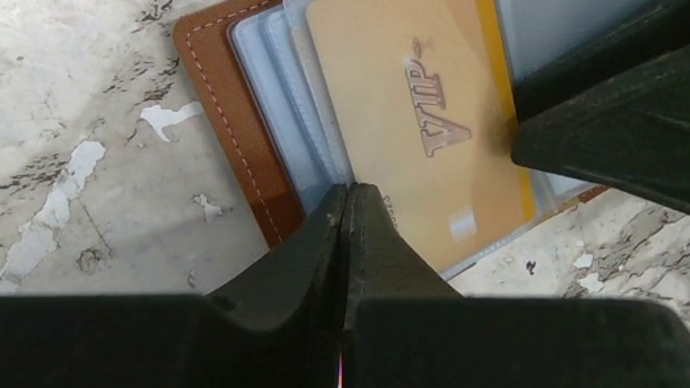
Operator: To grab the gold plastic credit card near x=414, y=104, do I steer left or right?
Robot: Right
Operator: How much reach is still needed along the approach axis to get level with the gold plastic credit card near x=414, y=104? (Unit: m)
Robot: Approx. 0.021 meters
